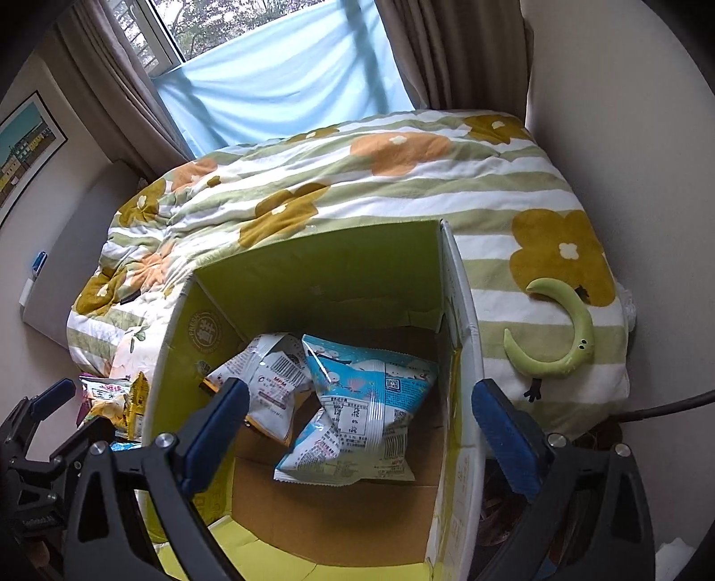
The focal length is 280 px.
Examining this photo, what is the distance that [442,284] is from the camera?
0.721ft

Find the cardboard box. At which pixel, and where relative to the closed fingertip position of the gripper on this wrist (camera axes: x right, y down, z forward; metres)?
(460, 339), offset (0.063, -0.015, 0.031)

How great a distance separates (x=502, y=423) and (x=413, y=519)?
0.18m

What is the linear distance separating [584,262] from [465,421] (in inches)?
20.51

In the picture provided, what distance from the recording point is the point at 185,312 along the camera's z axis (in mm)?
235

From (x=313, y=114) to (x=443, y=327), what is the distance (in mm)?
1349

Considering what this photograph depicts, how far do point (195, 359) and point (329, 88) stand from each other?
1329mm

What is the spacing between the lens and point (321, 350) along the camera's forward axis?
21.3 cm

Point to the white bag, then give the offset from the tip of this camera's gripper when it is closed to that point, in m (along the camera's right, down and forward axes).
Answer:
[268, 384], offset (-0.073, 0.028, 0.078)

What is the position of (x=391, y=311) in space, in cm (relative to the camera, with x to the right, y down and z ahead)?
(3.4, 0.7, 27.0)

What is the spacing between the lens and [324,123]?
1.16 m

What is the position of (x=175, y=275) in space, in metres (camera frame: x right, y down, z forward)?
(-0.616, -0.101, 0.779)

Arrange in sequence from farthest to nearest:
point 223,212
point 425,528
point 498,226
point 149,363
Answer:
point 223,212, point 498,226, point 149,363, point 425,528

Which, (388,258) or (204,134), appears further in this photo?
(204,134)

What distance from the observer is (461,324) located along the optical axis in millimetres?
156

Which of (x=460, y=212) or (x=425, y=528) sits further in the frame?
(x=460, y=212)

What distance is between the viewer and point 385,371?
0.674 ft

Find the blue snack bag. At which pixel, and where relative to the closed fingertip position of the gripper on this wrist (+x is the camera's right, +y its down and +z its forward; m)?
[357,415], offset (-0.001, 0.040, 0.049)

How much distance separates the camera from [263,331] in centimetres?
31.1

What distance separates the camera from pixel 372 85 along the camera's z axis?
98.6cm
